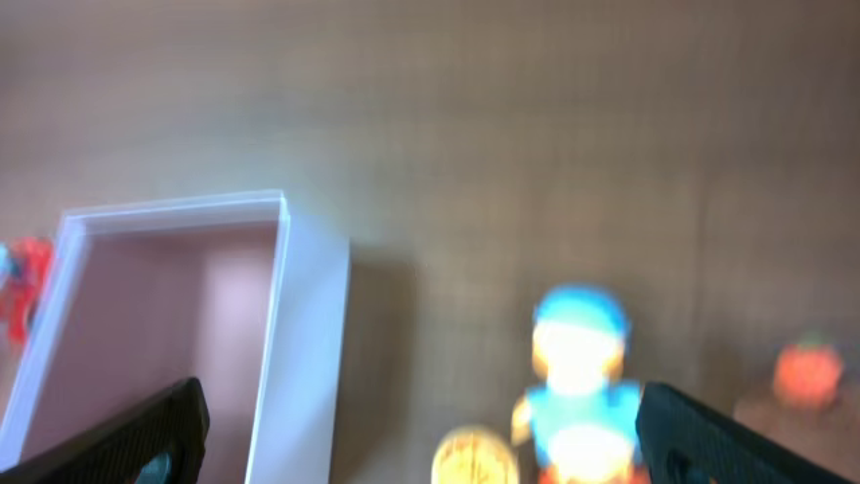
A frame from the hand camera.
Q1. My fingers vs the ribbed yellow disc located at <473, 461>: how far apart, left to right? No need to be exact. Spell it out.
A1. right one inch

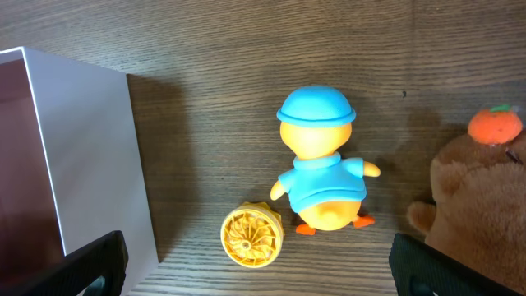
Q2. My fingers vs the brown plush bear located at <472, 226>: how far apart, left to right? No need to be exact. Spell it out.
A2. right five inches

